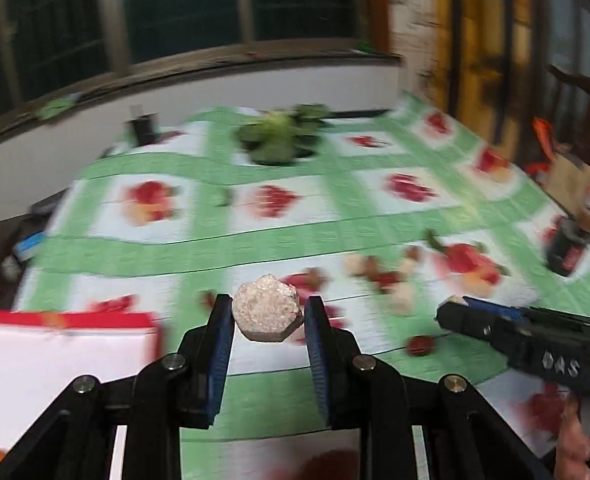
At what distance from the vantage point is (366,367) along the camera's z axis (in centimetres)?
7.9

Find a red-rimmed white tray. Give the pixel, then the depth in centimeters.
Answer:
[39, 361], 21.0 centimeters

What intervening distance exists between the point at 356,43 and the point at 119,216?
1.469 m

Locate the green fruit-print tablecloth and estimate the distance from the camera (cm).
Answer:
(322, 237), 37.1 cm

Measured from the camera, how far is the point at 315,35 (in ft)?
4.443

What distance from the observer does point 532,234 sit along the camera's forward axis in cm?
35.0

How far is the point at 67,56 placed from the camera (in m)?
1.045

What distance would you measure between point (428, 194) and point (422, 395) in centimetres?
42.2

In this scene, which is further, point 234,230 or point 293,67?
point 293,67

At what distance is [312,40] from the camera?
4.197 feet

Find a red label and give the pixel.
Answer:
(566,249)

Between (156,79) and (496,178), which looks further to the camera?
(156,79)

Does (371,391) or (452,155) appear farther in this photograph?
(452,155)

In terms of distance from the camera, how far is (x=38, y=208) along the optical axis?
0.982 m

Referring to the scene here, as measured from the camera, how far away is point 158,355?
0.767 ft

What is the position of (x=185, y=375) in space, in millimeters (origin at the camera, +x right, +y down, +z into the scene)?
(-29, 37, 74)

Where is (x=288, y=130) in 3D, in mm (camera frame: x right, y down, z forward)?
(-11, -201, 537)

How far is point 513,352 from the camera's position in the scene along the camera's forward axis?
0.142 m

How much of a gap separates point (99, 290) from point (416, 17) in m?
1.711

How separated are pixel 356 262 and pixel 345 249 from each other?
0.084 feet
